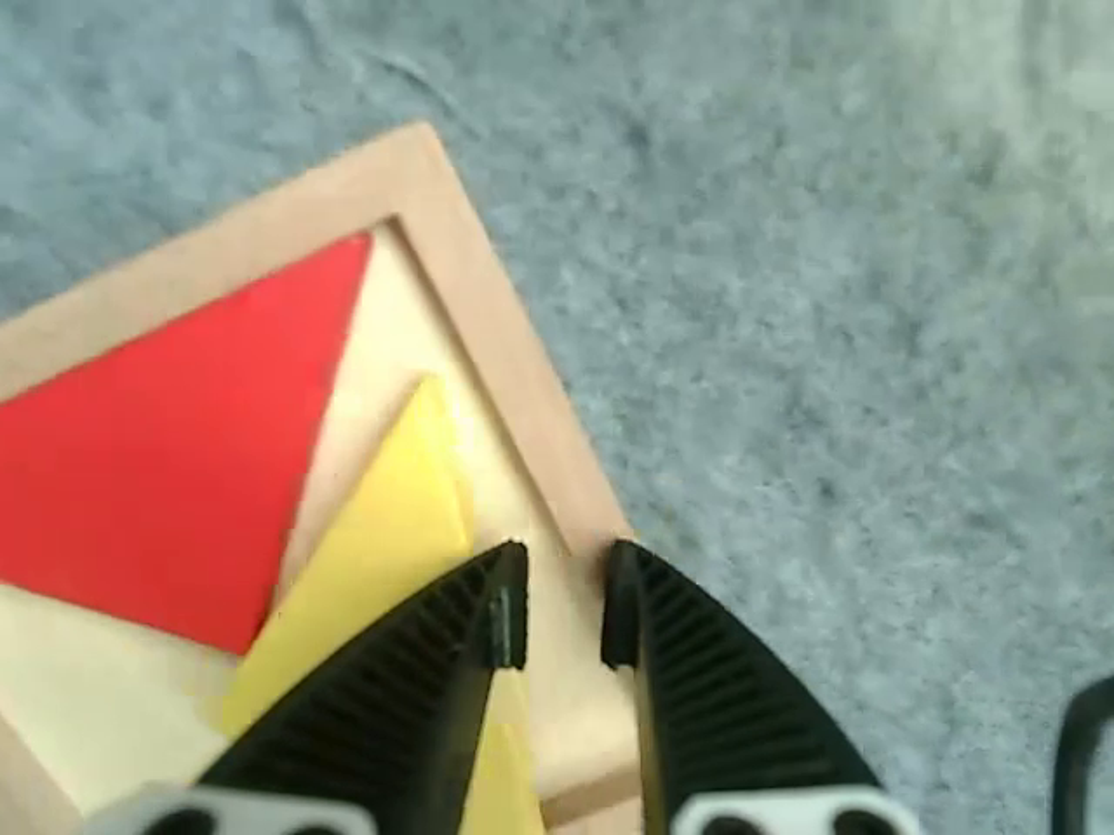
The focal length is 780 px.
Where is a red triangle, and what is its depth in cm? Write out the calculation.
Location: (157, 461)
Edges: (65, 373), (311, 447)
Size in pixels = √((311 - 65)² + (447 - 373)²) = 257 px
Actual size ≈ 3.5 cm
Depth = focal length · actual size / size in pixels = 780 · 3.5 / 257 = 10.6 cm
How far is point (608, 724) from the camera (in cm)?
14.1
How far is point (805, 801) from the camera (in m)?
0.076
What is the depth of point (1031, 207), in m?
0.120
